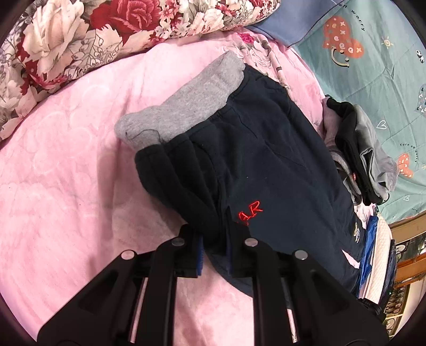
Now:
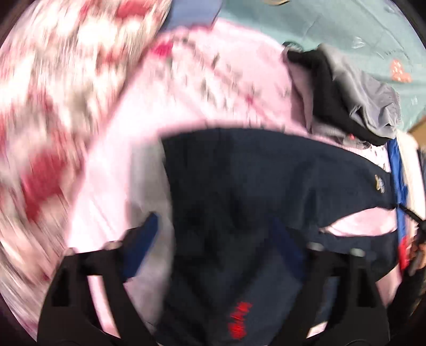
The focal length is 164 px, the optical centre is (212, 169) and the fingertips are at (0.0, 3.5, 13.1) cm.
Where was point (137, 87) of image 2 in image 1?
[220, 42]
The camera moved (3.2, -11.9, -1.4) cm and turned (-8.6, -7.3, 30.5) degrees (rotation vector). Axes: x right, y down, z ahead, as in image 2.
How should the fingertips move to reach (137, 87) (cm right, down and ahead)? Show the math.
Match in image 1: (220, 42)
Lens distortion: too large to triangulate
Depth by eye: about 22.2 cm
Right of the camera: about -12.2 cm
Down from the camera: about -13.3 cm
Offset = (right, down, depth) - fingertips = (-12.2, -13.3, 22.2) - (0.0, 3.5, 13.1) = (-12.2, -16.8, 9.1) cm
If I closed now, would that point be between the fingertips? no
